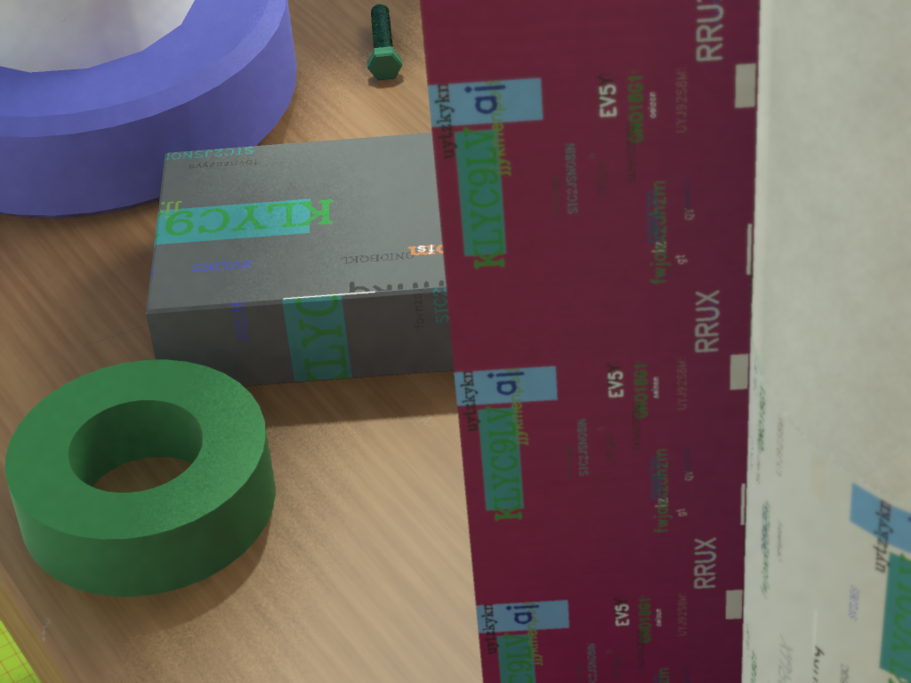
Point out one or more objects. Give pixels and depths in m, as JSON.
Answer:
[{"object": "box", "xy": [302, 261], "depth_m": 0.541}]

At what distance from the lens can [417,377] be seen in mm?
546

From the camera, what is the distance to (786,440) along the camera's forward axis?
0.301 metres

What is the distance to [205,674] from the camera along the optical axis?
1.557 ft

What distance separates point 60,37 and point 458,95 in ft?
0.929

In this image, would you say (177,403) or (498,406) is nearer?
(498,406)

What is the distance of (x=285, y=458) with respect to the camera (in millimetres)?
526

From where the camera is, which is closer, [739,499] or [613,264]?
[613,264]

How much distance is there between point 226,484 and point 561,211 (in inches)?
6.47

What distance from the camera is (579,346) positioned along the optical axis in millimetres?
374

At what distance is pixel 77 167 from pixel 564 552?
241 mm

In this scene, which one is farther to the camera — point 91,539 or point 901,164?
point 91,539

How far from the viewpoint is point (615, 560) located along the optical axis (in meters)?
0.409

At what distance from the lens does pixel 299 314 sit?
0.532 metres

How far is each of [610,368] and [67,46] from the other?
27.4cm

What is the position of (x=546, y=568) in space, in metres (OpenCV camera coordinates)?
(0.018, 0.044, 0.410)

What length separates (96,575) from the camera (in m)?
0.491

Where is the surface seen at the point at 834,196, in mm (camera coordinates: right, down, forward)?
(47, -18, 265)
